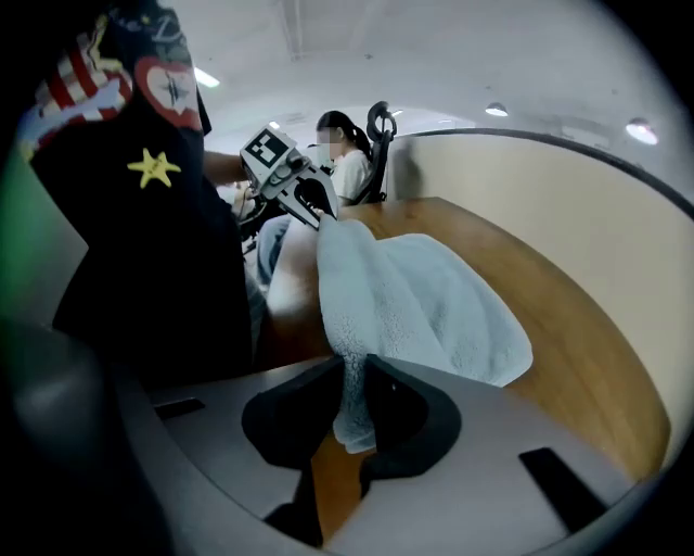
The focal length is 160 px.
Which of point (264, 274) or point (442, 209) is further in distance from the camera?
point (264, 274)

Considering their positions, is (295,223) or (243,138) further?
(243,138)

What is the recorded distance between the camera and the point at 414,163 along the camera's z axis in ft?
2.30

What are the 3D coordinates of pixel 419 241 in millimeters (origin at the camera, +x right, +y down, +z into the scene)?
(128, -67, 305)

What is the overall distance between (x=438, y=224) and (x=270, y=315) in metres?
0.44

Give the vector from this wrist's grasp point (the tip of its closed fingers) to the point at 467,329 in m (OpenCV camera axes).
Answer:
(0.135, 0.008, 0.051)

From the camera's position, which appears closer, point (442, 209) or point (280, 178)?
point (280, 178)

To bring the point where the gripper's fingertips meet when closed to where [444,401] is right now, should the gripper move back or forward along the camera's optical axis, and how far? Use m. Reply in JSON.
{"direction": "back", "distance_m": 0.055}

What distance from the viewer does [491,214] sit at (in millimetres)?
389

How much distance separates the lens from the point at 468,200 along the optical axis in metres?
0.46

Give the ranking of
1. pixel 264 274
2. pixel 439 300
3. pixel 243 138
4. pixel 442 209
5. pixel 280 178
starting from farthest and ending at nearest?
1. pixel 243 138
2. pixel 264 274
3. pixel 442 209
4. pixel 280 178
5. pixel 439 300

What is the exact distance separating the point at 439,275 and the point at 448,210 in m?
0.38

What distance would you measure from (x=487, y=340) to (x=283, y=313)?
0.26 m

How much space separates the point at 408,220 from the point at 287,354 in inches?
16.46

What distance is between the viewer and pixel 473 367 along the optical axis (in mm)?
136

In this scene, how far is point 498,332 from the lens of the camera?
0.487 feet

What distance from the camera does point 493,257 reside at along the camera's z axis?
272 millimetres

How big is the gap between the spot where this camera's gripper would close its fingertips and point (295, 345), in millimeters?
102

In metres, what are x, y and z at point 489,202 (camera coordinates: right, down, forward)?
(0.408, -0.220, 0.384)

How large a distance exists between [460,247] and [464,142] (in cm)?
41.3

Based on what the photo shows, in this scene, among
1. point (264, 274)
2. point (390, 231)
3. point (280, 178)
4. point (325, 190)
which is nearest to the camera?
point (280, 178)

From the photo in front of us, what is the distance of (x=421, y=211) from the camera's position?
48.4cm

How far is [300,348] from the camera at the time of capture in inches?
7.01

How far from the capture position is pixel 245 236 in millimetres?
1643

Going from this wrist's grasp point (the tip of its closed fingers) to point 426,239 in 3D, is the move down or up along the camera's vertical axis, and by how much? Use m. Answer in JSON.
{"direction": "up", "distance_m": 0.127}

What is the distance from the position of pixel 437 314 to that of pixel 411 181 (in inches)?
33.01

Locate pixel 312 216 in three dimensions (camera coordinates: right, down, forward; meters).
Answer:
(-0.071, -0.103, 0.271)
